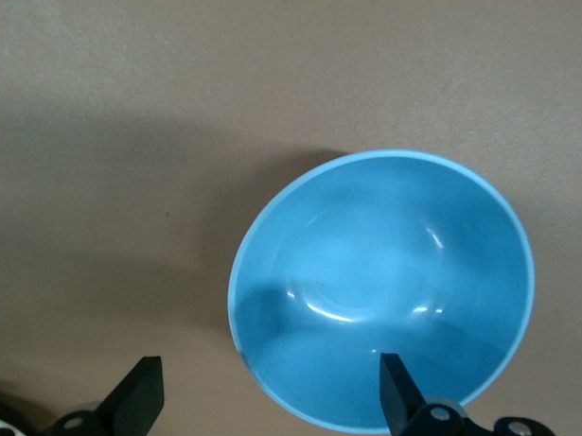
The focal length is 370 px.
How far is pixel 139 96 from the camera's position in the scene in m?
0.19

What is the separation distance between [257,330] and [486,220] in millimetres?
118

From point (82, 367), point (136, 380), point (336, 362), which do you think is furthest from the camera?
point (82, 367)

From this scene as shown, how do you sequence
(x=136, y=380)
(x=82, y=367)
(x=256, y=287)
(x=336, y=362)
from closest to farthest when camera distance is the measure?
(x=136, y=380) < (x=256, y=287) < (x=336, y=362) < (x=82, y=367)

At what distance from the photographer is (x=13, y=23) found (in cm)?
17.9

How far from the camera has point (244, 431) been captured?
0.23 meters

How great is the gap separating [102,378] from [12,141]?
145 millimetres

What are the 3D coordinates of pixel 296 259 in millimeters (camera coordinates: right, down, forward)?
(3, 23, 203)

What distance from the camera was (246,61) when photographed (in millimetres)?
186

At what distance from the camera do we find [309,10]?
18.1cm

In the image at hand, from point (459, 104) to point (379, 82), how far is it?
45 mm

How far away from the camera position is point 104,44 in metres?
0.18

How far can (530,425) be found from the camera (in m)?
0.09

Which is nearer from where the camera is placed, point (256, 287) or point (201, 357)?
point (256, 287)

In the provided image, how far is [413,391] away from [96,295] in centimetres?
17.9

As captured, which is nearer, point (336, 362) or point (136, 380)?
point (136, 380)

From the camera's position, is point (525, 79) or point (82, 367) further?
point (82, 367)

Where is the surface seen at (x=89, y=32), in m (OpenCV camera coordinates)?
(-0.099, -0.091, 0.181)

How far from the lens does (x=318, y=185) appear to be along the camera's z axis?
16.9 centimetres

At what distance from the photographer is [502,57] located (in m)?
0.19

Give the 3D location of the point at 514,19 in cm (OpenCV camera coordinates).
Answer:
(11.3, -10.1, 18.4)

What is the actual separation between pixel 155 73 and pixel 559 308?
269mm

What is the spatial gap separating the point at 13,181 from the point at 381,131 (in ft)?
0.65
